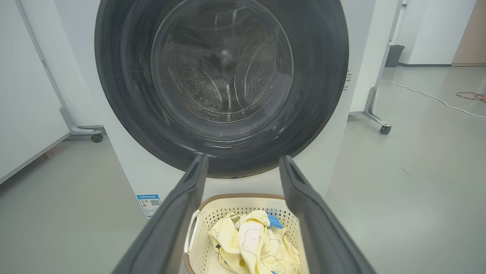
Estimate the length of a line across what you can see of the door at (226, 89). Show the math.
Real size ≈ 46.9 cm
Edges: (103, 89), (341, 89)
Apparent size = 341 - 103 = 238 px
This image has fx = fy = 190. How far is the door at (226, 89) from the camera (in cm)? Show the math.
Depth = focal length · real size / apparent size = 190 · 46.9 / 238 = 37.4 cm
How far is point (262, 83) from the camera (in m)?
0.43
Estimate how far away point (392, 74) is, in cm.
232.0
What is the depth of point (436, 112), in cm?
126.6
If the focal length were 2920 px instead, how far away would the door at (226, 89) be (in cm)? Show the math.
Depth = focal length · real size / apparent size = 2920 · 46.9 / 238 = 575.4 cm
